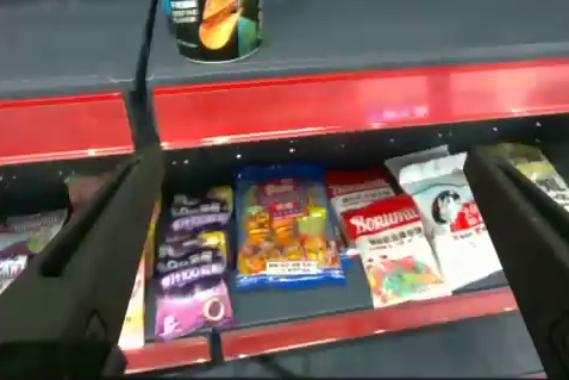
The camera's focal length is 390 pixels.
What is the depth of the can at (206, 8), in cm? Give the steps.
Actual size ≈ 6.2 cm
Edge pixels: (164, 8), (261, 8)
Apparent size = 261 − 164 = 97 px
Distance from the camera = focal length × actual size / apparent size = 390 × 6.2 / 97 = 24.9 cm
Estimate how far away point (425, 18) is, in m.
0.314
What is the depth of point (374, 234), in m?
0.611
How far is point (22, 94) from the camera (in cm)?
23.5
